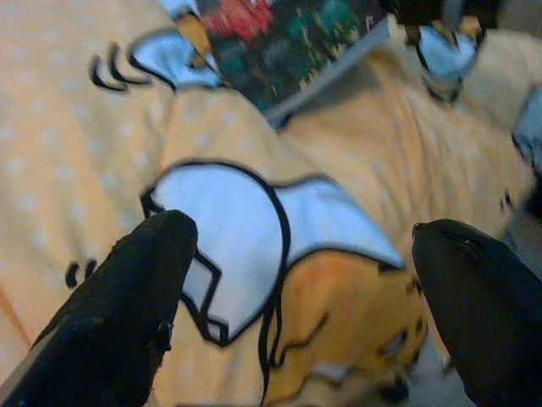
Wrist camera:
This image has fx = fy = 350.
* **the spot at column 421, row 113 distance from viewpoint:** 0.317m
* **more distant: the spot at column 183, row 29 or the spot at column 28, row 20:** the spot at column 183, row 29
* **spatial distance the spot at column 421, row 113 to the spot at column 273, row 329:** 0.235m
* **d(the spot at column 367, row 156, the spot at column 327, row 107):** 0.059m
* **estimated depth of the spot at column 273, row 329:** 0.231m
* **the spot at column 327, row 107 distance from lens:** 0.307m
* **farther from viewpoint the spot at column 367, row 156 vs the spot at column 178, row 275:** the spot at column 367, row 156
